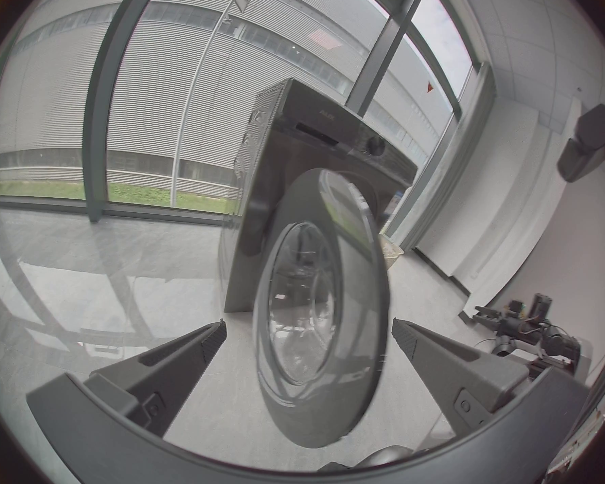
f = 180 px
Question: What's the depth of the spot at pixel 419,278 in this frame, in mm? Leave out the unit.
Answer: 1801

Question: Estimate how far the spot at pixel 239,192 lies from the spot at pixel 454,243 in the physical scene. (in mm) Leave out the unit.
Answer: 2751

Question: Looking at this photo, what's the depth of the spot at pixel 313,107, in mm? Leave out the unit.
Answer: 326

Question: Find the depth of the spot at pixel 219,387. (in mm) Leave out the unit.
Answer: 461

